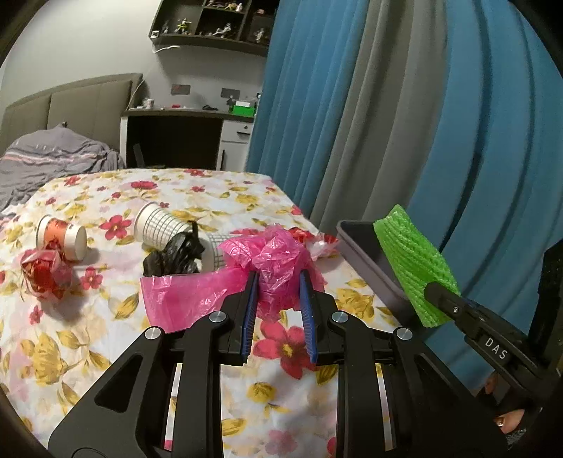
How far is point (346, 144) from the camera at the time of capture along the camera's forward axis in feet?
1.846

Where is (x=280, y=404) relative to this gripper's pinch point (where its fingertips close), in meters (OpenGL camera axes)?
(0.002, -0.140, -0.024)

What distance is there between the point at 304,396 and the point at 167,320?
16.4cm

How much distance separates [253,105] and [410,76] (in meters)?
1.488

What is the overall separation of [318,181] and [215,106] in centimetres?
153.1

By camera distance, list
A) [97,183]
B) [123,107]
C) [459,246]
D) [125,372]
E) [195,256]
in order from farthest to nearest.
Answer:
1. [123,107]
2. [97,183]
3. [459,246]
4. [195,256]
5. [125,372]

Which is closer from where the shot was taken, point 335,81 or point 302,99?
point 335,81

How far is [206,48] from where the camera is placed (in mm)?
1336

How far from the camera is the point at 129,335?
0.557 ft

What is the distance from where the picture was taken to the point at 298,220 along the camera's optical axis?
1.649 feet

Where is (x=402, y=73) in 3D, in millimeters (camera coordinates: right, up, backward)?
(340, 418, -411)

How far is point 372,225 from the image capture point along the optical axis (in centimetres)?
49.4

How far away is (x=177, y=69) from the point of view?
53.13 inches

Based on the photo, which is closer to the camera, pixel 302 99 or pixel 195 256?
pixel 195 256

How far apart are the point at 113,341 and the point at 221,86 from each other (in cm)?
203.0

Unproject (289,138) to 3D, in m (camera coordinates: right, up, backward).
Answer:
(0.044, 0.394, -0.928)

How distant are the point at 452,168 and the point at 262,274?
0.498 meters

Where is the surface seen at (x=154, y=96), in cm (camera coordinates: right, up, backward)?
(-109.8, 112.5, -139.9)

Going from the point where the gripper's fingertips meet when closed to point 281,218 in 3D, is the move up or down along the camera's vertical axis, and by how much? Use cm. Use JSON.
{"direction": "up", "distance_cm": 4.9}

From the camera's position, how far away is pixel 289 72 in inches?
35.78

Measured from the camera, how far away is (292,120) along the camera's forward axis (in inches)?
35.23

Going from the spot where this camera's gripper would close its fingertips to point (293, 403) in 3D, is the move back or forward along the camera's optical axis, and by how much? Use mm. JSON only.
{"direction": "forward", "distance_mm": 26}

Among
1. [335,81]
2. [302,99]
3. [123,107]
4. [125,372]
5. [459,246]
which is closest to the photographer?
[125,372]

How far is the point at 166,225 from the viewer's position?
0.278m

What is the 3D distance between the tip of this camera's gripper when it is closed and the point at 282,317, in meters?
0.151

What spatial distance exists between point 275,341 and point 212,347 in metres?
0.188

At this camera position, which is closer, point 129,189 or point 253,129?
point 129,189
